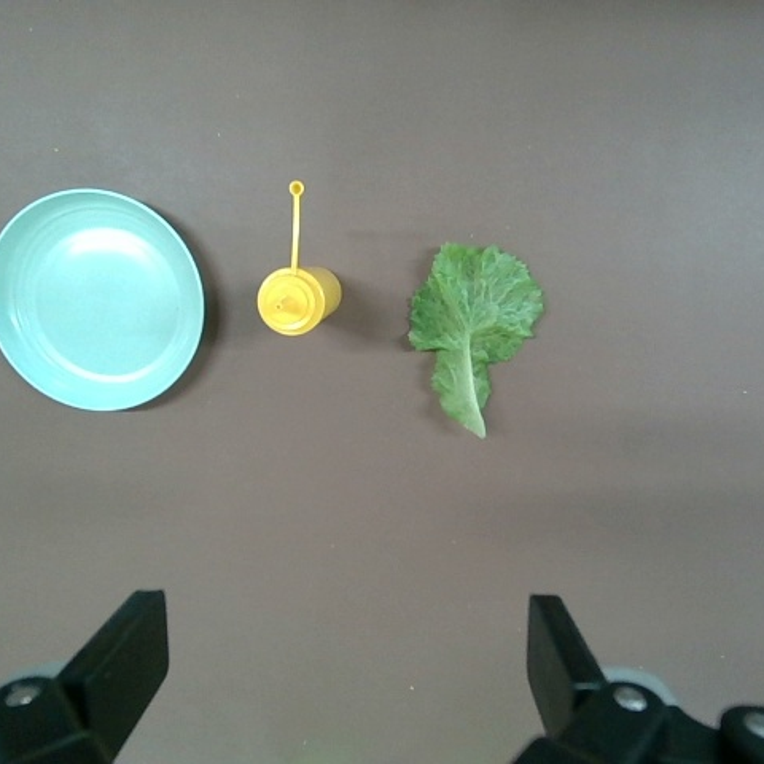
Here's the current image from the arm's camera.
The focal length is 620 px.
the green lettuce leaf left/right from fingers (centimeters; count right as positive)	8.9
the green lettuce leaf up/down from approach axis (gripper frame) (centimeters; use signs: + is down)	-8.1
